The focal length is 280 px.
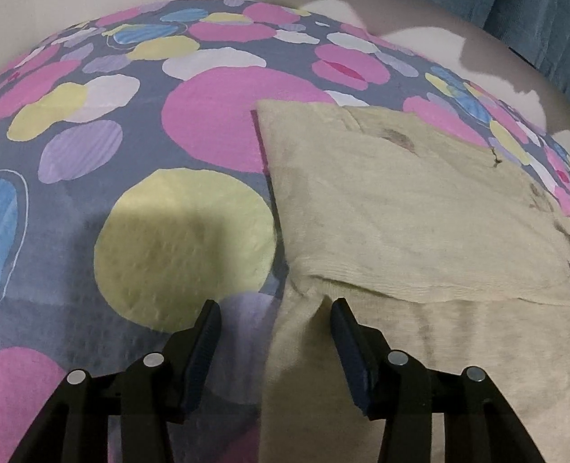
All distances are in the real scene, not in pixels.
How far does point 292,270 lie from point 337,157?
3.90 inches

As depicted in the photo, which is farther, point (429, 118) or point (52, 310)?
point (429, 118)

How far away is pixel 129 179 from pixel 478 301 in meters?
0.227

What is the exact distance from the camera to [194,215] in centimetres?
13.9

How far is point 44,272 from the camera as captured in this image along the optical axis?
0.102m

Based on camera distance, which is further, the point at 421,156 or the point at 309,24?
the point at 309,24

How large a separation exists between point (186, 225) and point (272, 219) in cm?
4.5

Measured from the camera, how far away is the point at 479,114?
372mm

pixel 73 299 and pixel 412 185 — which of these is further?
pixel 412 185

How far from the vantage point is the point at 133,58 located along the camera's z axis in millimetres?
255

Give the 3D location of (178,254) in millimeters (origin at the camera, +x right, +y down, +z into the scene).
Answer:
(-50, 11, 124)

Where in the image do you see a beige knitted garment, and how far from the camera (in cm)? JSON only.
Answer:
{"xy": [409, 215], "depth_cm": 16.9}

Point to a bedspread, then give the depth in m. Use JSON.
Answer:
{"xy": [139, 124], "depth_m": 0.181}

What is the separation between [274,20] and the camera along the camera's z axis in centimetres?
42.4

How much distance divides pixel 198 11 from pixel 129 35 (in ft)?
0.595

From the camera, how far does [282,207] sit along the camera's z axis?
14.7cm

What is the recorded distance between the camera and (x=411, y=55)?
487 millimetres

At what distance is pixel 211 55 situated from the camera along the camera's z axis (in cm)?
27.8

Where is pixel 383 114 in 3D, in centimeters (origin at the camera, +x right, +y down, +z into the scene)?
(10.3, -12.1, 25.6)
